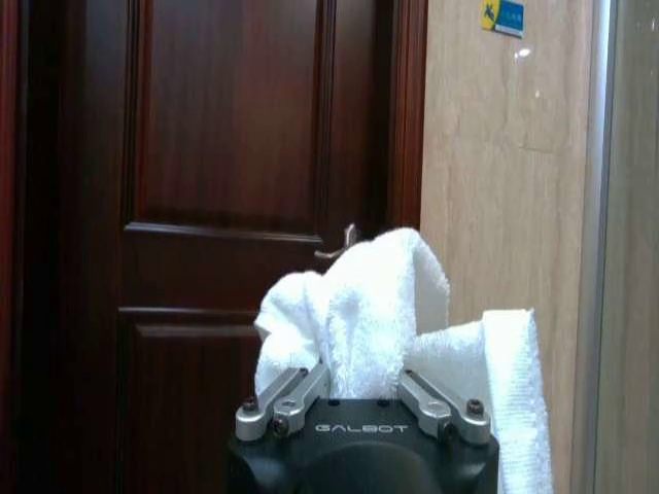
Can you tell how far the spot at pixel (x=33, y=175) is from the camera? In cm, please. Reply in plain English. The spot at pixel (x=33, y=175) sits 60.1 cm from the camera.
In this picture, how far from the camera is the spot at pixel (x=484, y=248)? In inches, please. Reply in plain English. Seen from the camera, the spot at pixel (x=484, y=248) lies at a depth of 32.2 in.
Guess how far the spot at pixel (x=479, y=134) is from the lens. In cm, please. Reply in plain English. The distance from the camera to the spot at pixel (x=479, y=134) is 81.4 cm.
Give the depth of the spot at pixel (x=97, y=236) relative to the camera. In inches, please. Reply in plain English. The z-distance from the camera to the spot at pixel (x=97, y=236) is 27.5 in.
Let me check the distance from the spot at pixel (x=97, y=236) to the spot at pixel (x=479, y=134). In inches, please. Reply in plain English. The actual distance between the spot at pixel (x=97, y=236) and the spot at pixel (x=479, y=134) is close to 34.5 in.
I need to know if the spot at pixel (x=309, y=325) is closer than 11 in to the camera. yes
